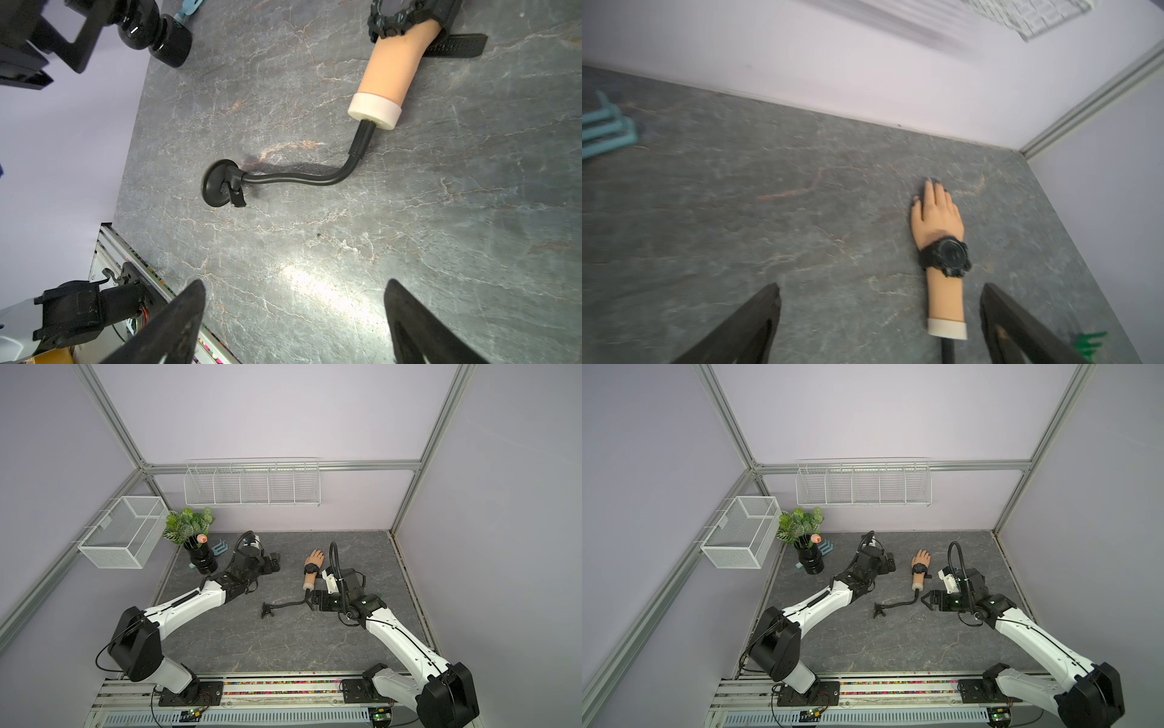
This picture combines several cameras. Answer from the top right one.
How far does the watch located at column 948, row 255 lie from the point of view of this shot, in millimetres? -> 287
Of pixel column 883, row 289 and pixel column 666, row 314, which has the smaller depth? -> pixel column 666, row 314
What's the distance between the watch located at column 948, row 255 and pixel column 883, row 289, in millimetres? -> 104
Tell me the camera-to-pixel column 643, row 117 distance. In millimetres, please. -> 299
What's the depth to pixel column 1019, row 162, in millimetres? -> 605
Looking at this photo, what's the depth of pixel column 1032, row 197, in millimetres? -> 539
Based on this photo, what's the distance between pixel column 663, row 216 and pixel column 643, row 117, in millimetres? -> 158
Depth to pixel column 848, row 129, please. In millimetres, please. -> 431
